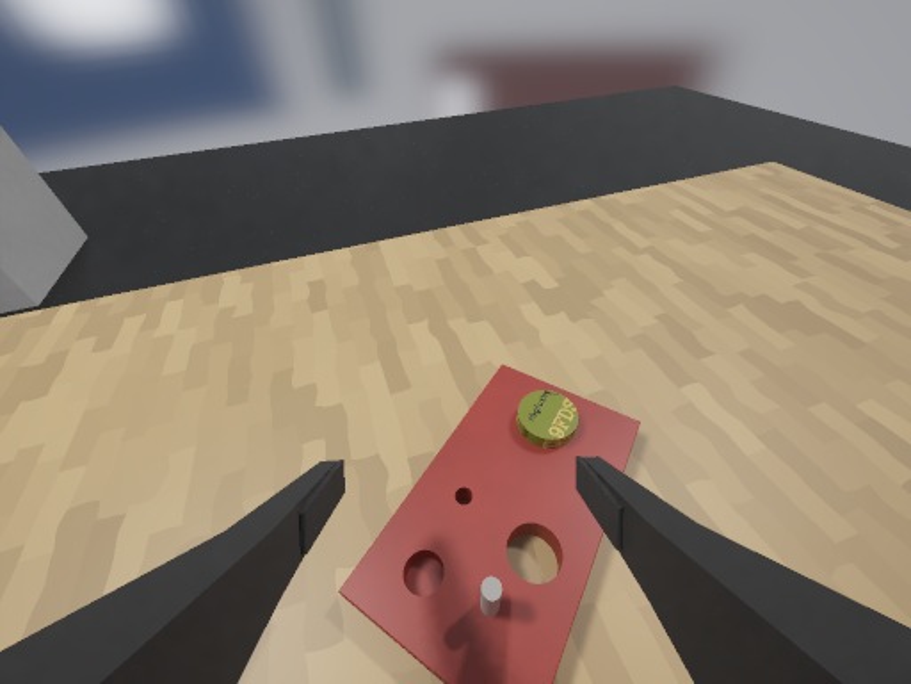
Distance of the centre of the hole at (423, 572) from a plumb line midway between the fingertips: 1 inch
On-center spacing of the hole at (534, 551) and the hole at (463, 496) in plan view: 2 inches
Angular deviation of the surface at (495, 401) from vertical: 90°
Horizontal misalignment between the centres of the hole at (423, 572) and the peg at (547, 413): 4 inches
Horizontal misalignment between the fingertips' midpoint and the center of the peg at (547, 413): 3 inches
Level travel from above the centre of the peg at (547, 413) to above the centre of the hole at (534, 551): 3 inches
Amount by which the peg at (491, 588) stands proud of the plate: 1 inch
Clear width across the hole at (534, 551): 1 inch
